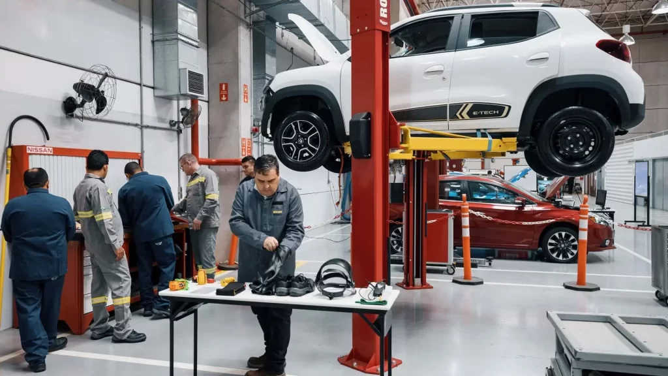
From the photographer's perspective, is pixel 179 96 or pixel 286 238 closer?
pixel 286 238

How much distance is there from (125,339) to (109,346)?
136mm

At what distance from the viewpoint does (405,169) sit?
566cm

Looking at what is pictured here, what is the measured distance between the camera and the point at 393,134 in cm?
348

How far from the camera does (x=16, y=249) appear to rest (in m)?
3.46

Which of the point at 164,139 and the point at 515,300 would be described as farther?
the point at 164,139

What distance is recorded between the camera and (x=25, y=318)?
3.45 metres

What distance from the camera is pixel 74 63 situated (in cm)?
514

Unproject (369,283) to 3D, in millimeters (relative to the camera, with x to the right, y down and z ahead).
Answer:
(221, 595, 2865)

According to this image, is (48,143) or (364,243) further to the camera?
(48,143)

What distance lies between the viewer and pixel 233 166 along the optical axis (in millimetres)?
7445

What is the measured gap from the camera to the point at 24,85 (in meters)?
4.53

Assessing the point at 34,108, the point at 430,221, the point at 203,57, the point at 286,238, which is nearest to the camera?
the point at 286,238

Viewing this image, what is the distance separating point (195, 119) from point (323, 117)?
2.75 meters

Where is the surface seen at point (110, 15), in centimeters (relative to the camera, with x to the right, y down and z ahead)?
(-278, -214, 571)

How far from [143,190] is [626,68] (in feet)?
15.1

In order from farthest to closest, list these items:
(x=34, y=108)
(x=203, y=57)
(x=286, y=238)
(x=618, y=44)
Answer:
(x=203, y=57)
(x=34, y=108)
(x=618, y=44)
(x=286, y=238)

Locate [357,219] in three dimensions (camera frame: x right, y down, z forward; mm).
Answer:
(179, 238, 3467)

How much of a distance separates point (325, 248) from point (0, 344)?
18.4 feet

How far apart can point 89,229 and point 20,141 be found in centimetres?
132

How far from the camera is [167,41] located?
6301mm

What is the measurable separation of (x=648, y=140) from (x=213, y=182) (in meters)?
16.7

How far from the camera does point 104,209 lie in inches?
153
